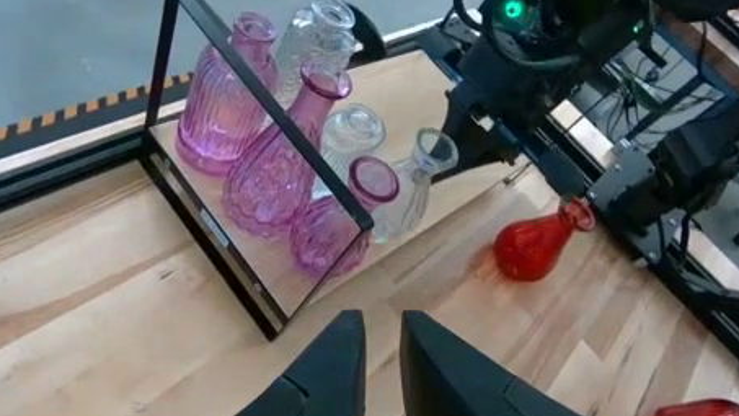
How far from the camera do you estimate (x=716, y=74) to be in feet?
4.94

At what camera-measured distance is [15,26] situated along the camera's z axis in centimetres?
152.0

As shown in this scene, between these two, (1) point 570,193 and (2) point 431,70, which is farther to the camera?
(2) point 431,70

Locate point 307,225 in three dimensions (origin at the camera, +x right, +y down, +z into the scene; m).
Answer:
(-0.046, 0.014, 0.390)

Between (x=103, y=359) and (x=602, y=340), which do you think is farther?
(x=602, y=340)

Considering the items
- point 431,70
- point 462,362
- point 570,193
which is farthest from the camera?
point 431,70

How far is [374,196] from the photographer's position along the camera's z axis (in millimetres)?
345

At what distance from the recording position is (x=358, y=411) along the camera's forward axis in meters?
0.07

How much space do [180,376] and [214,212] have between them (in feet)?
0.42

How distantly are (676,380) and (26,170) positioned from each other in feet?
2.30

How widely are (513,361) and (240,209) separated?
0.31 metres

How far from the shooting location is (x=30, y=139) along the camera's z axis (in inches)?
52.38

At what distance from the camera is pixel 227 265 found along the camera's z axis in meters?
0.42

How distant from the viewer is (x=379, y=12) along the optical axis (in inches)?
100.60

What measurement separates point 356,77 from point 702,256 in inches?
22.41

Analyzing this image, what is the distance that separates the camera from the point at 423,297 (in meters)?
0.52

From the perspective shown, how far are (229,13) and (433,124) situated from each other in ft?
5.50

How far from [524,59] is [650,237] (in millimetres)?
462

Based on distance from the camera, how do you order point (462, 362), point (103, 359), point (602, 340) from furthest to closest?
point (602, 340) → point (103, 359) → point (462, 362)

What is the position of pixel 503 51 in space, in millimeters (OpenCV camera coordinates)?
(90, -106, 371)

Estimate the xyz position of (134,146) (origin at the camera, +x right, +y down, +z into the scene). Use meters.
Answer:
(-0.203, -0.054, 0.449)

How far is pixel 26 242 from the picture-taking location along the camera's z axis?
0.38 m

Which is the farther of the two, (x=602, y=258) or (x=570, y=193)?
(x=602, y=258)
